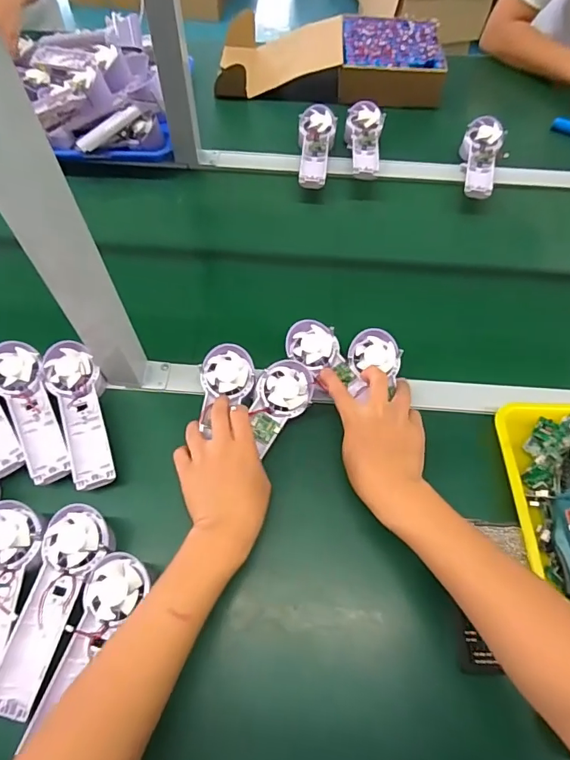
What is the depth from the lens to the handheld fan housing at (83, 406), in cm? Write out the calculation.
Opposite edges: (66, 341), (91, 490)
Physical size across the line of sight ≈ 17.5 cm
Size in pixels = √((91 − 66)² + (490 − 341)²) = 151 px
Focal length ≈ 460 px
Depth = focal length × physical size ÷ size in pixels = 460 × 17.5 ÷ 151 = 53.3 cm
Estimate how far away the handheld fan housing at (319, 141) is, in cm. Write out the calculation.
Opposite edges: (319, 104), (313, 189)
Physical size across the line of sight ≈ 14.7 cm
Size in pixels = √((319 − 313)² + (189 − 104)²) = 85 px
Depth = focal length × physical size ÷ size in pixels = 460 × 14.7 ÷ 85 = 79.6 cm
